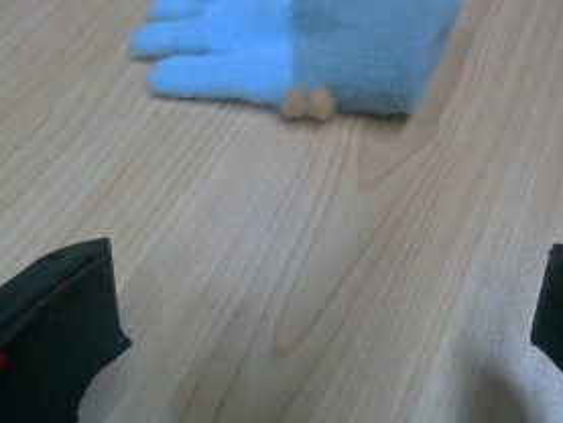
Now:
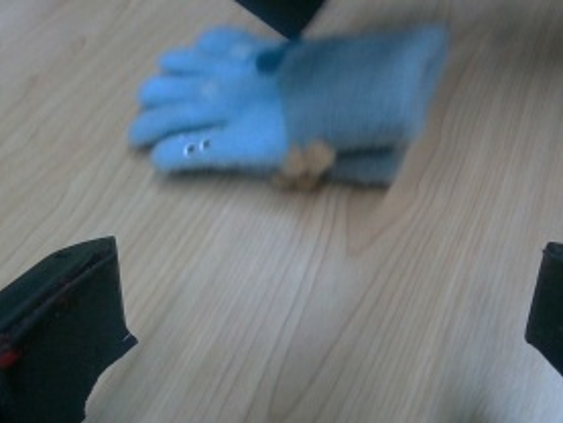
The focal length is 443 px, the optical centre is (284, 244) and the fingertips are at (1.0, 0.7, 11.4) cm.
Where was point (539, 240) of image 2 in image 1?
out of view
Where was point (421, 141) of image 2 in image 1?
[444, 72]
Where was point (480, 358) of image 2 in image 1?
[499, 299]
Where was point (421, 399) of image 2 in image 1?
[436, 336]
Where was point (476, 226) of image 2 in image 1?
[499, 164]
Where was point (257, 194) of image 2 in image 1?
[263, 120]
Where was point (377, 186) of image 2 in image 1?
[395, 116]
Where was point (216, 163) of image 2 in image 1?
[215, 95]
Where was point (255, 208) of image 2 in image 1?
[260, 134]
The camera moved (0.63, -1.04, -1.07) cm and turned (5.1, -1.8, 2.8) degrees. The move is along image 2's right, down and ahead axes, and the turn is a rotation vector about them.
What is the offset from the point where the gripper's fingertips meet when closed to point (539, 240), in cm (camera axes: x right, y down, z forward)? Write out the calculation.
In image 1: out of view, so can't triangulate
Depth by eye: about 14.2 cm
Right of the camera = (x - centre x) * depth / focal length = (539 - 284) * 14.2 / 443 = 8.2 cm
Down from the camera = (y - centre y) * depth / focal length = (240 - 244) * 14.2 / 443 = -0.1 cm
Offset = (right, down, depth) - fingertips = (8.2, -0.1, 14.2) - (1.0, 0.7, 11.4) = (7.2, -0.8, 2.8) cm
If I closed now, would that point be between the fingertips? no
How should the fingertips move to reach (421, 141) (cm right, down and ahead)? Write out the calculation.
In image 1: (444, 72)
Lens distortion: small
Corrected for the turn = (444, 72) rotated by (-5.1, 1.8, -2.8) degrees = (447, 107)
Shift in y = 107 - 141 = -34 px
Pixels from centre = 107 - 244 = -137 px
Depth = (focal length * move down - pixels from centre * move ahead) / shift = (443 * (-1.04) - (-137) * (-1.07)) / (-34) = (-460.72 - 146.59) / (-34) = -607.31 / (-34) = 17.9 cm
Right of the camera = (x - centre x) * depth / focal length = (421 - 284) * 17.9 / 443 = 5.5 cm
Down from the camera = (y - centre y) * depth / focal length = (141 - 244) * 17.9 / 443 = -4.2 cm
Offset = (right, down, depth) - fingertips = (5.5, -4.2, 17.9) - (1.0, 0.7, 11.4) = (4.5, -4.9, 6.5) cm
If I closed now, would that point be between the fingertips? no
